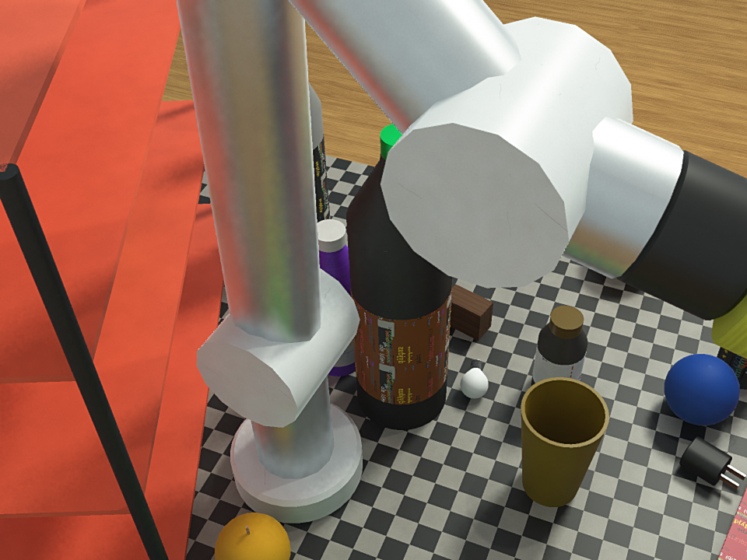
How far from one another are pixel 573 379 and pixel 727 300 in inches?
14.24

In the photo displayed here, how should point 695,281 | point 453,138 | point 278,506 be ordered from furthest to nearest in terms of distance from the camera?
point 278,506 → point 695,281 → point 453,138

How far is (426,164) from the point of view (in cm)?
39.2

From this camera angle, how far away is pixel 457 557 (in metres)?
0.758

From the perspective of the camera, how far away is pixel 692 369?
81.5 cm

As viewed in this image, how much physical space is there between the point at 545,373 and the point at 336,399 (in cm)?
20.5

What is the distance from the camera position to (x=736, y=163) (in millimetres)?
2385

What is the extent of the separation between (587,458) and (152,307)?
15.16 inches

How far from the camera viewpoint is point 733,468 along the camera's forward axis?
2.608 ft

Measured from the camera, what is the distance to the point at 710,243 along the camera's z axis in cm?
39.1

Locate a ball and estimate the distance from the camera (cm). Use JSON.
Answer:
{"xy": [702, 390], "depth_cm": 80.4}

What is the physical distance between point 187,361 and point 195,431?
3.52 inches

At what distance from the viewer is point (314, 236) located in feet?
1.993

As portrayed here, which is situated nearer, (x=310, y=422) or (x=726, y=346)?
(x=726, y=346)

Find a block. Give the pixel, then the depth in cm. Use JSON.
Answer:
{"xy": [470, 313], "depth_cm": 91.0}

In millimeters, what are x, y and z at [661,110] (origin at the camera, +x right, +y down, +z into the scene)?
(828, -486, 2567)

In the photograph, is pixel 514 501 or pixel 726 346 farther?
pixel 514 501

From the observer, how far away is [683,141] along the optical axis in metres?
2.462

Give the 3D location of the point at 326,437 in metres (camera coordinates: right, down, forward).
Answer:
(-0.040, 0.135, 0.763)
